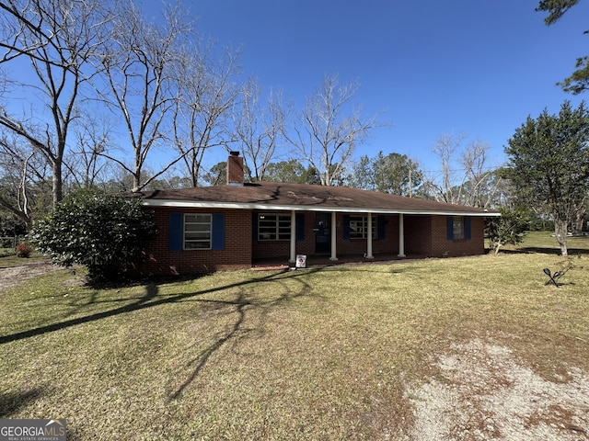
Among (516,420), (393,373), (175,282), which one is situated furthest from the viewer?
(175,282)

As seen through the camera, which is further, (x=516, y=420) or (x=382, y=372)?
(x=382, y=372)

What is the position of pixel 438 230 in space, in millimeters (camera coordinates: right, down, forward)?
(6704, 450, 12570)

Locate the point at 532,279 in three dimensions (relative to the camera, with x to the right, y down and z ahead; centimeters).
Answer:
(662, 165, 752)

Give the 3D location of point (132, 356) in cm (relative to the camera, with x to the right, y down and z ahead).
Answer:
(-201, 170, 337)

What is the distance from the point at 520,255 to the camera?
13.0 metres

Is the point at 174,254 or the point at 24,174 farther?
the point at 24,174

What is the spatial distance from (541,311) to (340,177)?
2878 cm

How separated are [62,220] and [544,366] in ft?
30.9

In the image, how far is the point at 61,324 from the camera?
4449 millimetres

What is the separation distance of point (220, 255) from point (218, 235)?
68 cm

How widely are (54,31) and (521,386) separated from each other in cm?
1513

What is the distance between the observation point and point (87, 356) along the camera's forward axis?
3393 millimetres

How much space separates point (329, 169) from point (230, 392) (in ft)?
91.4

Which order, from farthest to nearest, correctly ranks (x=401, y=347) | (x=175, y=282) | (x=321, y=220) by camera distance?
(x=321, y=220) → (x=175, y=282) → (x=401, y=347)

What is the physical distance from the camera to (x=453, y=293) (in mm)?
6258

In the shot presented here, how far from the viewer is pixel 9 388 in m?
2.73

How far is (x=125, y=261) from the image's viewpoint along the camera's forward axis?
23.7 ft

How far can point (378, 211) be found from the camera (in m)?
10.8

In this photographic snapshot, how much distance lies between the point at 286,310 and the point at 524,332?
12.3ft

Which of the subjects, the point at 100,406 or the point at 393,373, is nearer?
the point at 100,406

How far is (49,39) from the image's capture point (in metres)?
6.47

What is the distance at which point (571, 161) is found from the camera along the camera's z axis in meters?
12.5
